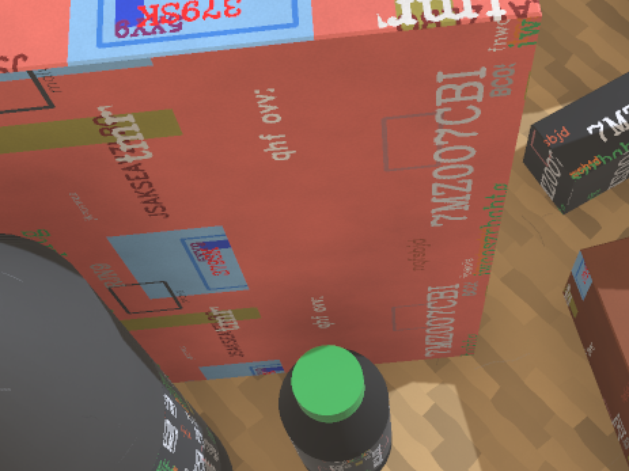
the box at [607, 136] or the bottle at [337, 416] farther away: The box.
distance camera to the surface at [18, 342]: 262 mm.
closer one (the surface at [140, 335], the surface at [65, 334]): The surface at [65, 334].
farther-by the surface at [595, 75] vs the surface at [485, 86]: 307 mm.
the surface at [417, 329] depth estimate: 470 mm.
